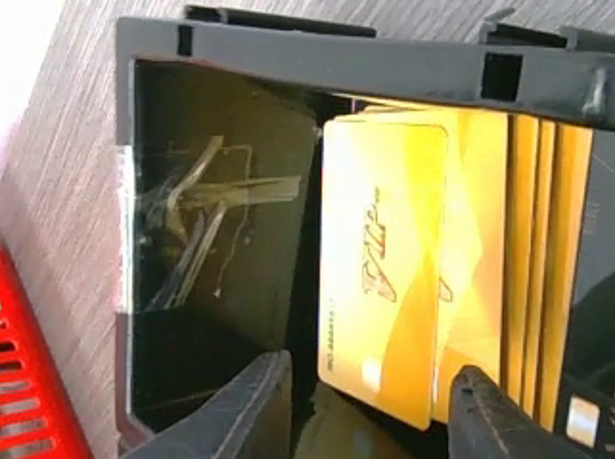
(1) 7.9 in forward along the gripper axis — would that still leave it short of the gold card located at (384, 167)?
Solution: no
